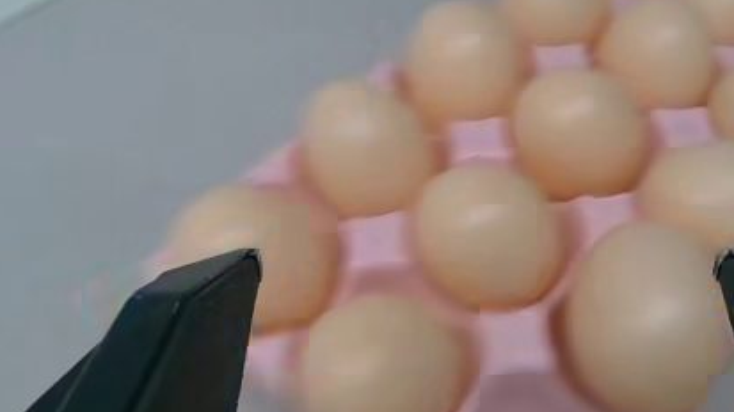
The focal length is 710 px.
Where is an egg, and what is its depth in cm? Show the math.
Pixel: (578, 130)
Opposite edges: (573, 70), (588, 193)
Size in the image = sqrt((588 - 573)**2 + (193 - 70)**2) = 124 px
Actual size ~ 3.5 cm
Depth = focal length * actual size / size in the image = 710 * 3.5 / 124 = 20.0 cm
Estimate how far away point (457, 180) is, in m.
0.172
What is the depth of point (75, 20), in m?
0.270
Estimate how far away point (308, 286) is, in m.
0.171
